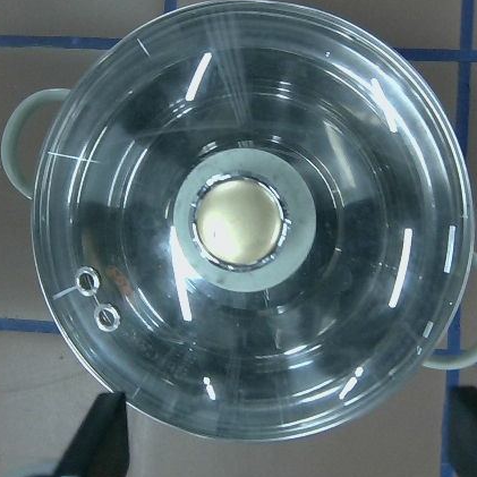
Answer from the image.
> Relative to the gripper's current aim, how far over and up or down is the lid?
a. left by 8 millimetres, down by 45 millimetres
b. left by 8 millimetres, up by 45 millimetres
b
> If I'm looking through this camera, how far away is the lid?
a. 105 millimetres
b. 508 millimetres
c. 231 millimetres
c
